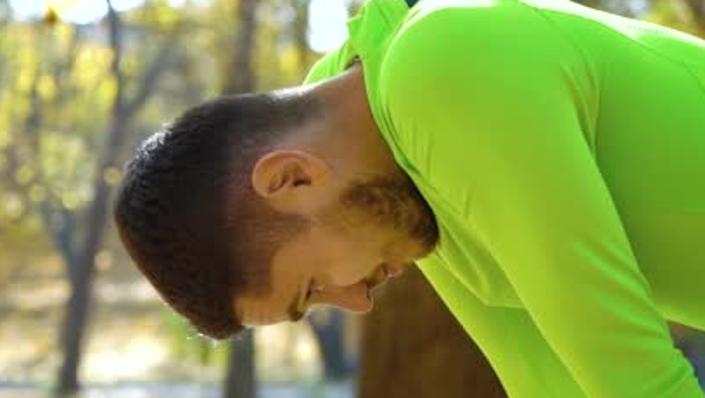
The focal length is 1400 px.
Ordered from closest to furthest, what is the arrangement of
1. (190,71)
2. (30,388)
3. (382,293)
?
(382,293) → (190,71) → (30,388)

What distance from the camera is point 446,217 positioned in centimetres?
194

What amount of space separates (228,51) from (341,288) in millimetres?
18169

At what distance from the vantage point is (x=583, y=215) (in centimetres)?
165

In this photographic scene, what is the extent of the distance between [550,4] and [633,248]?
13.7 inches

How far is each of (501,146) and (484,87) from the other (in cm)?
7

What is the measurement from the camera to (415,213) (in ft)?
6.34

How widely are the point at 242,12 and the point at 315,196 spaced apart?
15.5 meters

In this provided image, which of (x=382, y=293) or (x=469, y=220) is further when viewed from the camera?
(x=382, y=293)

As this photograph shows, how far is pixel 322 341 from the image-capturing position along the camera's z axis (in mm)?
31250

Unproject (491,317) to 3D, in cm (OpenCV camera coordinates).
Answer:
(22, 19, 221)

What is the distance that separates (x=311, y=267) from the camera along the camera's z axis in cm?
191

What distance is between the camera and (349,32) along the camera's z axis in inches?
79.2

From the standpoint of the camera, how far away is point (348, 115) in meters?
1.89

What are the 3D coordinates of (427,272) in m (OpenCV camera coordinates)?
(0.12, 0.12, 2.27)

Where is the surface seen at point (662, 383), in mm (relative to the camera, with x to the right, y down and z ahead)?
(364, 216, 1648)

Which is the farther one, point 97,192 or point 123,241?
point 97,192

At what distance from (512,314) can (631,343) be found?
57cm

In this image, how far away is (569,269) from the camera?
5.39 ft

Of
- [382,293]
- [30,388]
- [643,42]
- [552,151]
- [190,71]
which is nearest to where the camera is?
[552,151]

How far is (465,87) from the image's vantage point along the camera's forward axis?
1654 mm

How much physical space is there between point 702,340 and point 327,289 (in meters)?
24.9
